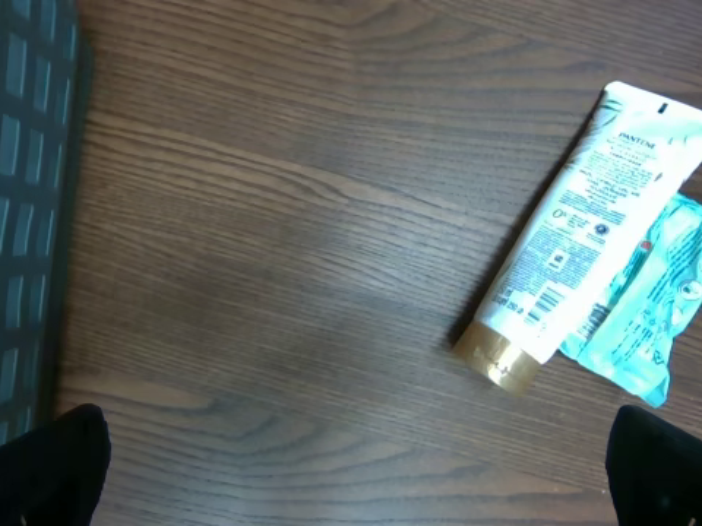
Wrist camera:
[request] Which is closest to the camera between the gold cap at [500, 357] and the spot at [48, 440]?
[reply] the spot at [48, 440]
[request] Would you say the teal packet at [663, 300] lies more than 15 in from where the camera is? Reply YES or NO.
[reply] NO
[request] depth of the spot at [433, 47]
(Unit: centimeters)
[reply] ~31.6 cm
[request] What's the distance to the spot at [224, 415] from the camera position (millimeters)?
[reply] ~308 mm
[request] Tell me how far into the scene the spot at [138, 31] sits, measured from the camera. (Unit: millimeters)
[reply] ~308 mm
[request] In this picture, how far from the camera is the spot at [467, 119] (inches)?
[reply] ~12.4 in
